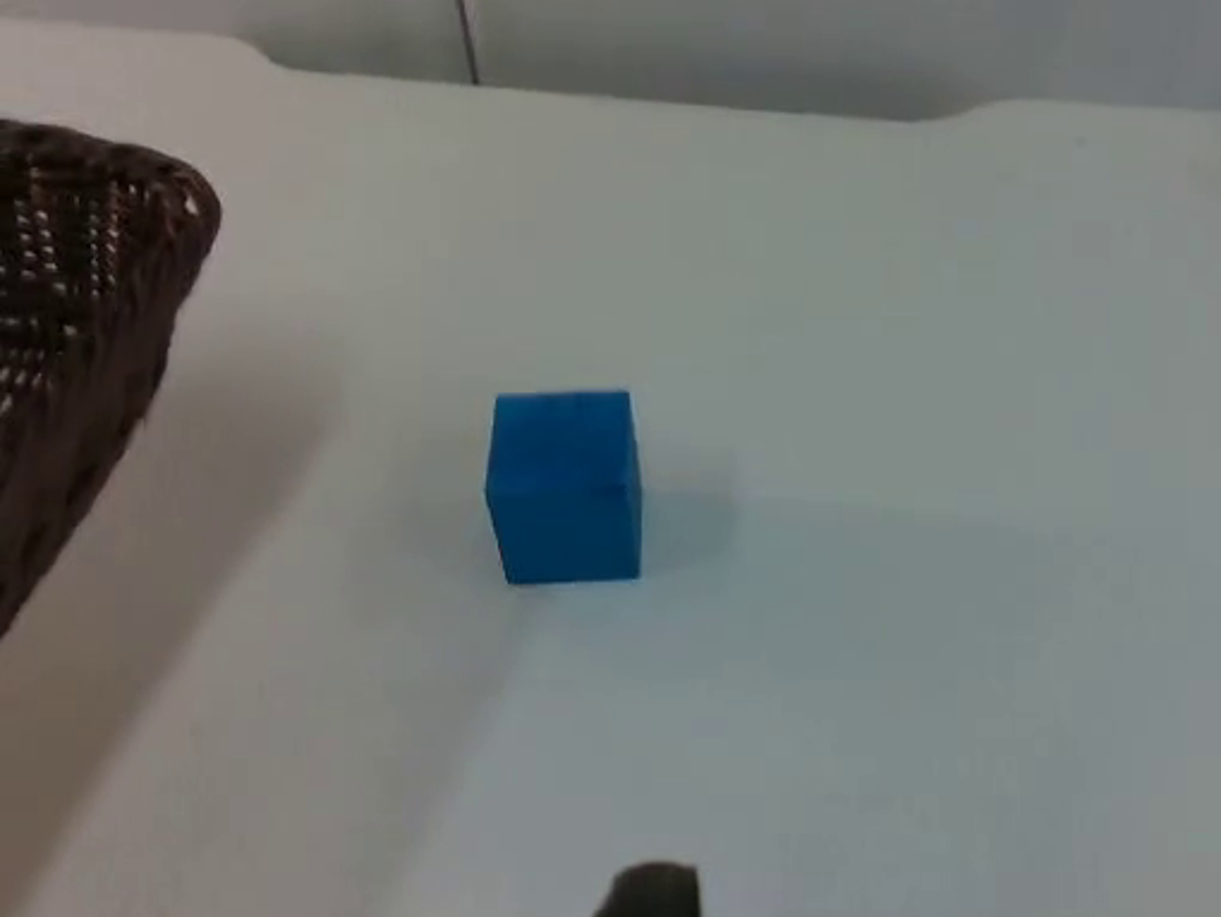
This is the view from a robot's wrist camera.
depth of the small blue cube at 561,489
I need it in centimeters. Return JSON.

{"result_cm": 48}

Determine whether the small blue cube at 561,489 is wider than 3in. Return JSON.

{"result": false}

